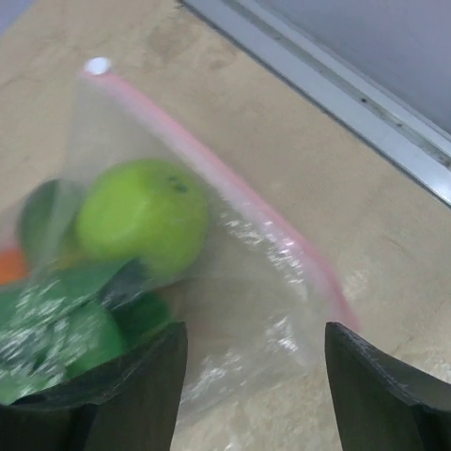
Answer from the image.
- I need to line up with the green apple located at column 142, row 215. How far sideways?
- About 6.0 cm left, I think.
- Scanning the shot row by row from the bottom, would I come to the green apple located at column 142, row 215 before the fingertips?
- No.
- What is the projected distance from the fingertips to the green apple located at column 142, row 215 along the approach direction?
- 8.6 cm from the fingertips.
